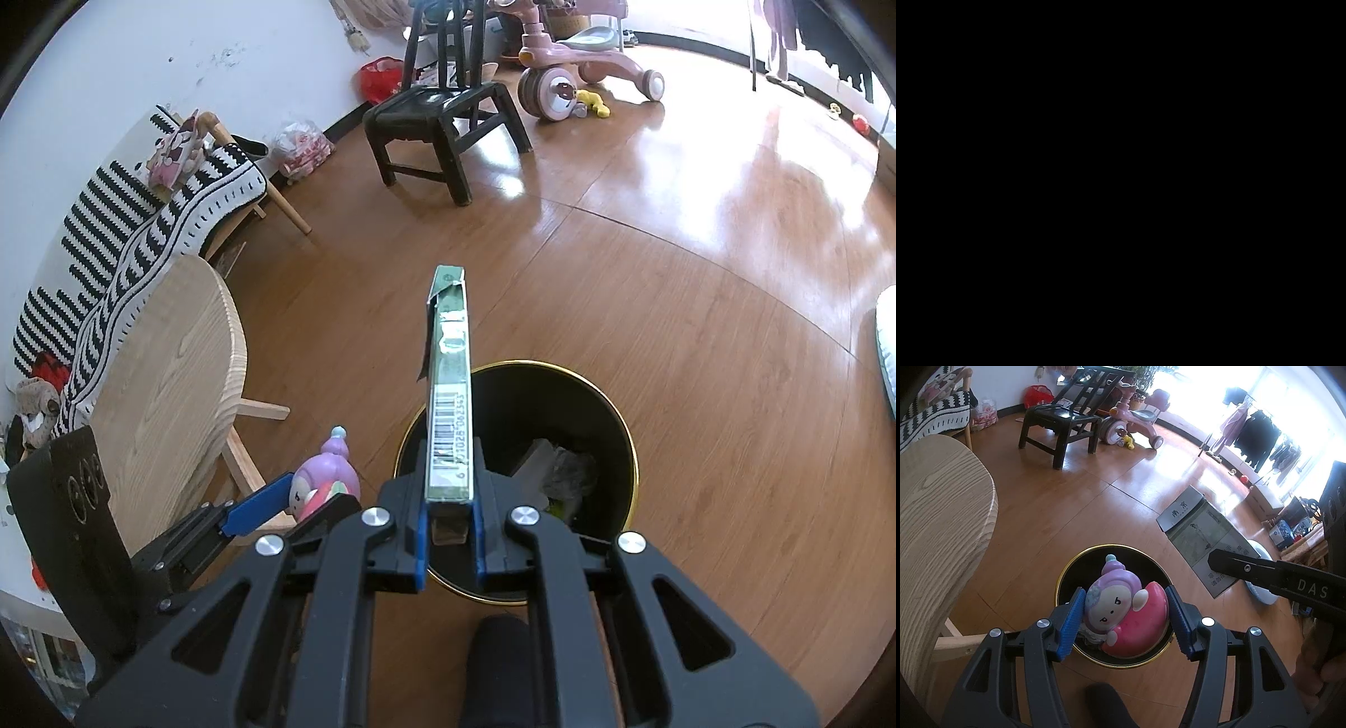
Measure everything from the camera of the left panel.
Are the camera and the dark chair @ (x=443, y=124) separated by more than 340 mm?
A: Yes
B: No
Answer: A
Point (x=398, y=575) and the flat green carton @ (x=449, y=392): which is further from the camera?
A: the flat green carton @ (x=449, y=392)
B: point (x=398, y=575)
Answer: A
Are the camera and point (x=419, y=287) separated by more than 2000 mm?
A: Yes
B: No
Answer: B
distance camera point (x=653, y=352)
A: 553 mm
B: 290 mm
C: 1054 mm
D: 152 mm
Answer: A
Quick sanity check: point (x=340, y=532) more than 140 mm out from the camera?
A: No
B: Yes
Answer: A
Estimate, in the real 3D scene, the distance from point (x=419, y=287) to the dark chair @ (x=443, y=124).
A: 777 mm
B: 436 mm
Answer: B
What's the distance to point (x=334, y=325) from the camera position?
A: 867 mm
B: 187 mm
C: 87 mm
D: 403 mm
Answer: A
